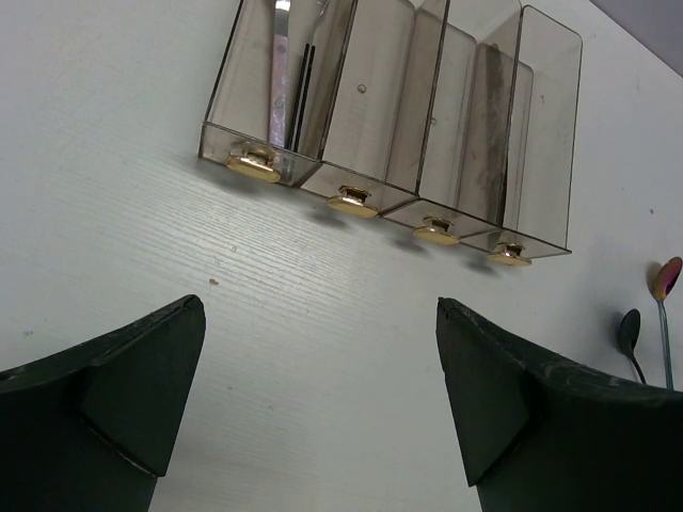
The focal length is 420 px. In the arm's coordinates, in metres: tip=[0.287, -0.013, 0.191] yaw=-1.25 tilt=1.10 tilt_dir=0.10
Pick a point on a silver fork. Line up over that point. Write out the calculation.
Silver fork: pixel (280, 75)
Spot straight below the gripper: (231, 320)
Error right in the picture: about 0.025 m
Error up in the picture: about 0.197 m
Picture right, in the arm's axes = (cos(yaw), sin(yaw)) = (cos(-1.25), sin(-1.25)) = (0.315, -0.949)
Picture up, in the arm's axes = (-sin(yaw), cos(yaw)) = (0.949, 0.315)
Move = error right * picture right + error up * picture up = 0.025 * (0.315, -0.949) + 0.197 * (0.949, 0.315) = (0.195, 0.038) m
Goal = tip + move = (0.287, -0.013) + (0.195, 0.038) = (0.482, 0.025) m
Distance to move = sqrt(0.195^2 + 0.038^2) = 0.199 m
Lined up to begin with (within 0.02 m)? 0.199 >= 0.02, so no
